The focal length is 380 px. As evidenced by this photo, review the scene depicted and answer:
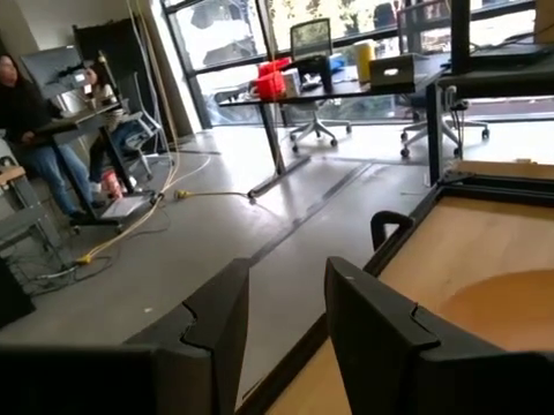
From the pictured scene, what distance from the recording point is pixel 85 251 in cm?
283.6

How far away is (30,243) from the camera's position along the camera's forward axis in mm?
2765

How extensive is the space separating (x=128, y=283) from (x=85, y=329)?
39.7cm

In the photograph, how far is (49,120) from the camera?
110.67 inches

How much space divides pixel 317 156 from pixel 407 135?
32.22 inches

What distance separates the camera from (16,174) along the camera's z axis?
237.1 centimetres

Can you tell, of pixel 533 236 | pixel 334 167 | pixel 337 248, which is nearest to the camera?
pixel 533 236

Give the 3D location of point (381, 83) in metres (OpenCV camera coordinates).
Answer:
(0.542, -0.649, 1.990)

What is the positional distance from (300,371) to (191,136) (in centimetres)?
502.7

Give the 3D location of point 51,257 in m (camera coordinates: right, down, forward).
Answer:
(-1.759, 0.390, 2.784)

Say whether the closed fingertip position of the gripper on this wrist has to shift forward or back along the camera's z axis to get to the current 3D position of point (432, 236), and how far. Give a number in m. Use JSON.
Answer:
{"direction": "forward", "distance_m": 0.570}

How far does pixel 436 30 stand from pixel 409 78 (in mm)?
1666

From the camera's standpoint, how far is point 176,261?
2.462m

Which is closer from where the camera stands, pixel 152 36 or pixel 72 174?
pixel 72 174

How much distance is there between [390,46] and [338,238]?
7.054ft

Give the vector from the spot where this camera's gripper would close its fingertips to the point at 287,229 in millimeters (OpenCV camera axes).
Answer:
(64, 131, 2405)

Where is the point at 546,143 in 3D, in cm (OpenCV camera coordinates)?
(191.8, -45.7, 276.4)

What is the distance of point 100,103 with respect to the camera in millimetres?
2967

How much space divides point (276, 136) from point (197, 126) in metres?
2.323

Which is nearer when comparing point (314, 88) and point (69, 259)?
point (314, 88)

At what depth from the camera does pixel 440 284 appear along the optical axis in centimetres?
57.4

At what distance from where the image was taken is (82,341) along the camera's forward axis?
1936 mm

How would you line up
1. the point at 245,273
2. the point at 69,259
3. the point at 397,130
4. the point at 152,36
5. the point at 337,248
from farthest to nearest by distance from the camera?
the point at 152,36
the point at 397,130
the point at 69,259
the point at 337,248
the point at 245,273

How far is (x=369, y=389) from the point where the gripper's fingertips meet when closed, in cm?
4.0

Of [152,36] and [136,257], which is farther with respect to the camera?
[152,36]

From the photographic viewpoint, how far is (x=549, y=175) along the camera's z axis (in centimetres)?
74.6

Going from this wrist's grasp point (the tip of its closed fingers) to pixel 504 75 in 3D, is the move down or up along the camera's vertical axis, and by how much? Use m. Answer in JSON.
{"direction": "up", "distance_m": 0.350}
